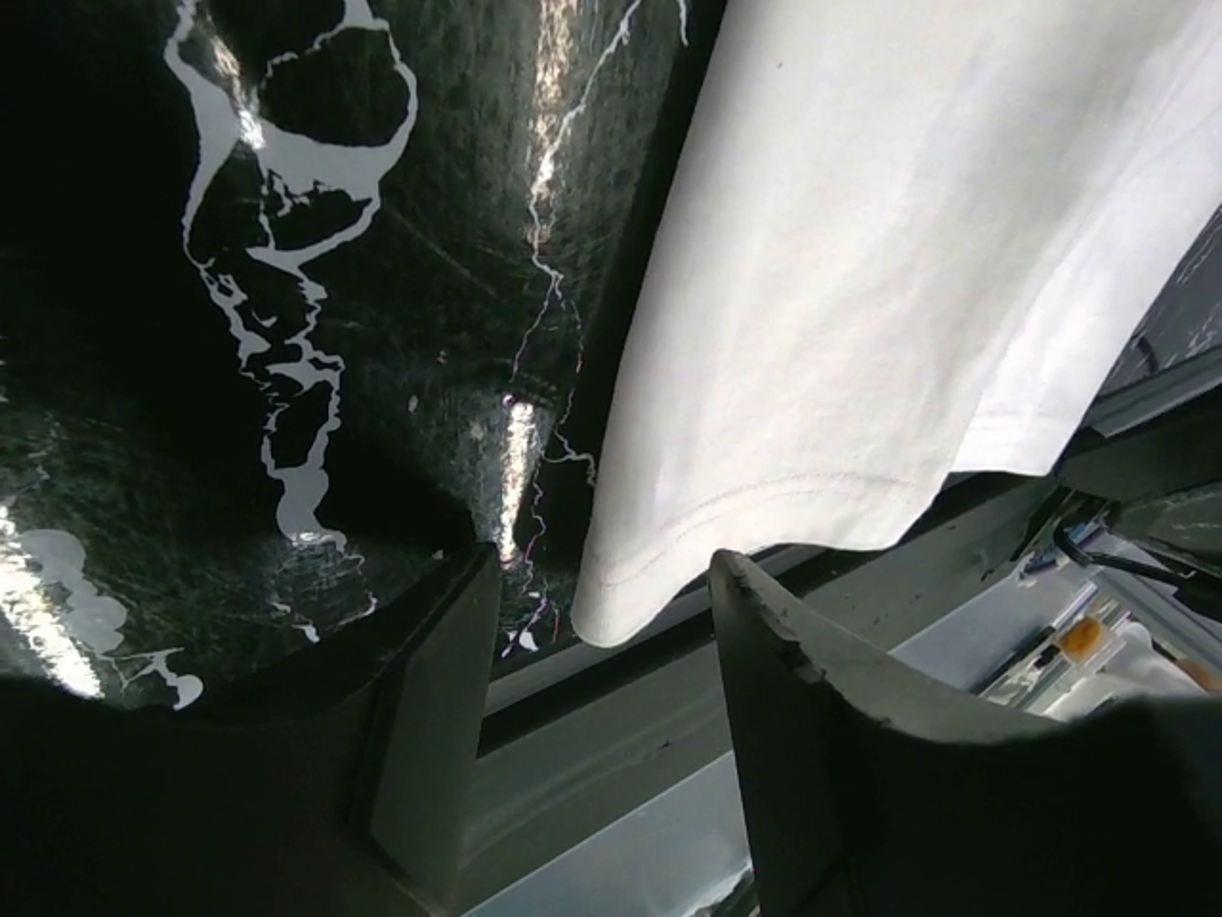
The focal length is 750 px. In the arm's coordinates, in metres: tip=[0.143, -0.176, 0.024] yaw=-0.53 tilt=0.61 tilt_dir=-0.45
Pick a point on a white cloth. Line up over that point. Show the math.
White cloth: pixel (936, 201)
Going straight down, the gripper lands at: (591, 545)
Offset right in the picture ≈ 0.089 m
Offset up in the picture ≈ 0.048 m
Picture right, in the arm's axes = (cos(yaw), sin(yaw)) = (cos(-0.53), sin(-0.53)) = (0.863, -0.506)
Picture up, in the arm's axes = (-sin(yaw), cos(yaw)) = (0.506, 0.863)
Move = offset right · picture right + offset up · picture up = 0.089 · (0.863, -0.506) + 0.048 · (0.506, 0.863) = (0.101, -0.004) m
New position = tip + move = (0.143, -0.176) + (0.101, -0.004) = (0.244, -0.180) m
Distance to move = √(0.101² + (-0.004)²) = 0.101 m
Lined up before the move (within 0.02 m)? 0.101 ≥ 0.02, so no
